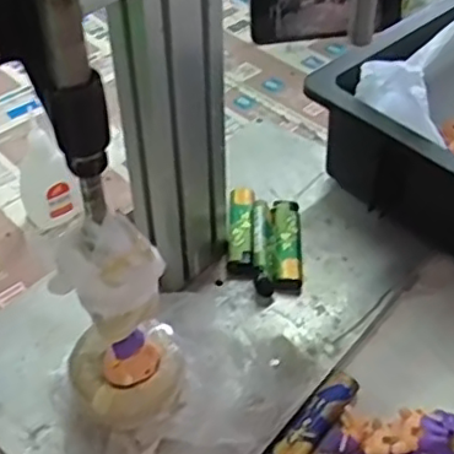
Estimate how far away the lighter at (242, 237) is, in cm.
53.4
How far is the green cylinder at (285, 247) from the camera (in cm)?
52.8
